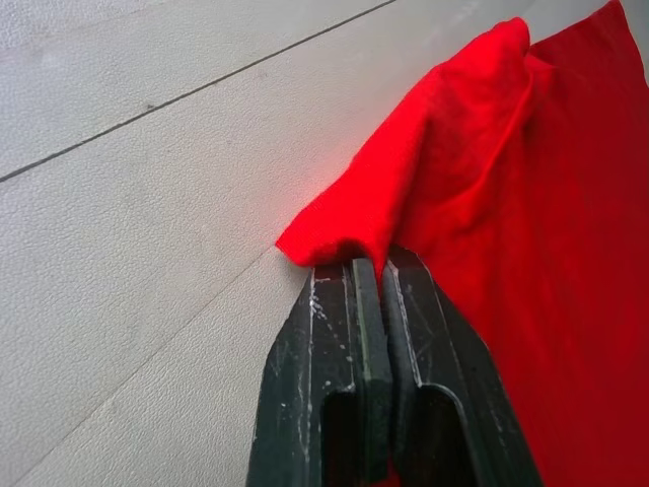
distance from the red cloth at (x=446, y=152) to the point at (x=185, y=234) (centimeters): 8
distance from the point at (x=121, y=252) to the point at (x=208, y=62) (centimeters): 6
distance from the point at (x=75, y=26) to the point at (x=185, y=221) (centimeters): 6
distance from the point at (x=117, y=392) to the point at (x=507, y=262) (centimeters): 11
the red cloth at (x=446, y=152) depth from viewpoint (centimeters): 12
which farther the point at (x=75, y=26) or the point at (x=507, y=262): point at (x=507, y=262)
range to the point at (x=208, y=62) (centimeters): 11
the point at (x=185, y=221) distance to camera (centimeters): 9
